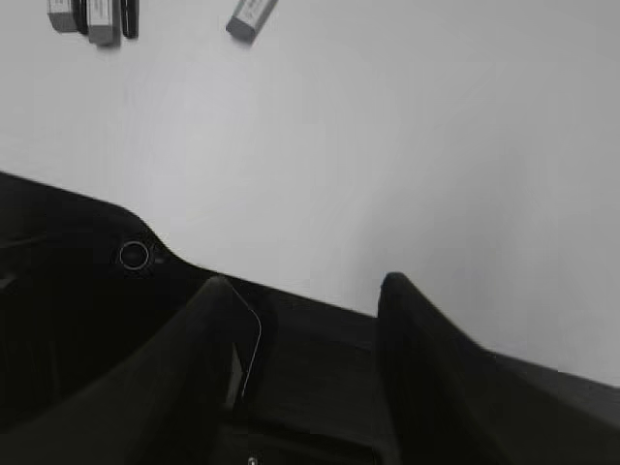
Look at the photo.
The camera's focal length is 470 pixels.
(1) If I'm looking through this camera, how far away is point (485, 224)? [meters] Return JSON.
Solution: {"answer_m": 0.308}
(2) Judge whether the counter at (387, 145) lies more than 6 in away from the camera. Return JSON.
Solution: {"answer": true}
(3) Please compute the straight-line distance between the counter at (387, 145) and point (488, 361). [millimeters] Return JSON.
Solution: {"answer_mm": 236}
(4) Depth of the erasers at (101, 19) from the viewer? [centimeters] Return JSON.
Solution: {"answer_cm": 28.9}
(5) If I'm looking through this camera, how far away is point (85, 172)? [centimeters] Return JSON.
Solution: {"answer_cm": 30.2}
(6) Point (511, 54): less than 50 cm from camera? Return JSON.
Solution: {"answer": true}
